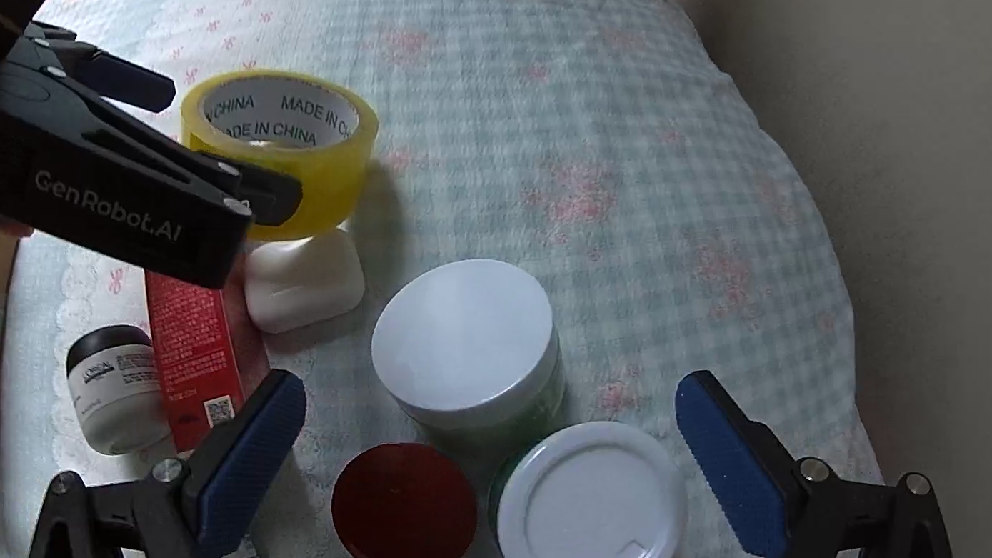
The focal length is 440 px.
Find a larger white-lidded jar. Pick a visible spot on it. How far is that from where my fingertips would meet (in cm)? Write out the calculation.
Where the fingertips would meet: pixel (491, 373), depth ≈ 12.9 cm
Larger white-lidded jar: pixel (466, 334), depth ≈ 14.7 cm
Ahead = object depth − fingertip depth = 14.7 − 12.9 = 1.8 cm
Right of the fingertips ≈ -0.9 cm
Down from the fingertips ≈ -0.9 cm
Distance = √(ahead² + right² + down²) = √(1.8² + (-0.9)² + (-0.9)²) = 2.2 cm
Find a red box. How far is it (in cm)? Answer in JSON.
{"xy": [195, 347], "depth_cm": 14.7}
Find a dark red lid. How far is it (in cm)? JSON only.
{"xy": [406, 509], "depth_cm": 13.3}
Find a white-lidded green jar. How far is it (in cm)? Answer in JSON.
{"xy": [595, 511], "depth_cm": 12.7}
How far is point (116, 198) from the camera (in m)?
0.071
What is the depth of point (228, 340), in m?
0.151
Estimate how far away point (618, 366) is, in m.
0.200
